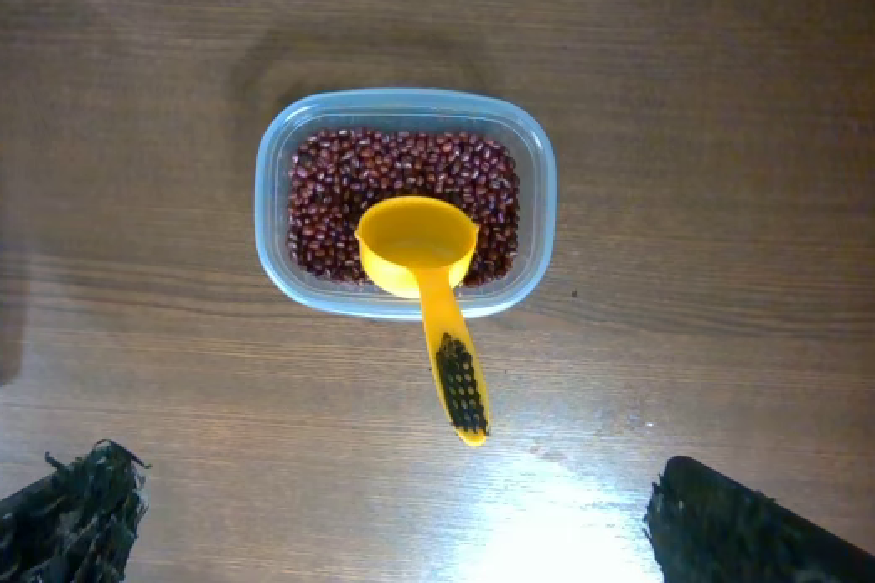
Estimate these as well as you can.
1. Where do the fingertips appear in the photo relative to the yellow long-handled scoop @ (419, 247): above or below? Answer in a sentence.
In the photo, the fingertips are below the yellow long-handled scoop @ (419, 247).
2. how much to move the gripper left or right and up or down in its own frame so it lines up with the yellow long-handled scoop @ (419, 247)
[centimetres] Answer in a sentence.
Aligning the claw with the yellow long-handled scoop @ (419, 247) in the gripper's own frame takes 0.9cm to the right and 3.4cm down.
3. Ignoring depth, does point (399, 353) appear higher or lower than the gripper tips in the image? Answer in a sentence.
Point (399, 353) is higher in the image.
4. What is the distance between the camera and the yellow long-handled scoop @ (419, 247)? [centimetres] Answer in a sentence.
The yellow long-handled scoop @ (419, 247) sits about 29.2cm away.
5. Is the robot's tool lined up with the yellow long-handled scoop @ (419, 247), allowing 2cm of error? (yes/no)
no
